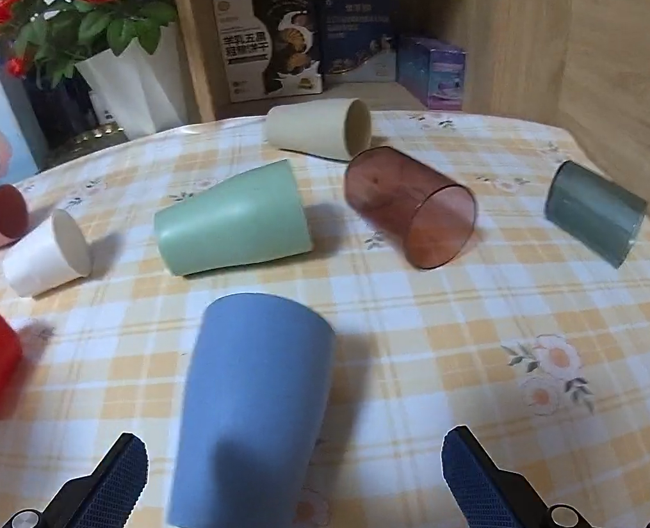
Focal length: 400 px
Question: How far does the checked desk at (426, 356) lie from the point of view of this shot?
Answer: Somewhere near 23.2 cm.

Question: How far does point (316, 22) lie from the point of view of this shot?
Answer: Somewhere near 61.9 cm.

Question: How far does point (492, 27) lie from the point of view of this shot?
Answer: Somewhere near 46.8 cm.

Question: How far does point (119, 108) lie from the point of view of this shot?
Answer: Somewhere near 48.9 cm.

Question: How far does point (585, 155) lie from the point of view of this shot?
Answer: Somewhere near 48.2 cm.

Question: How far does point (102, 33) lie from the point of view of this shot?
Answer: Somewhere near 36.3 cm.

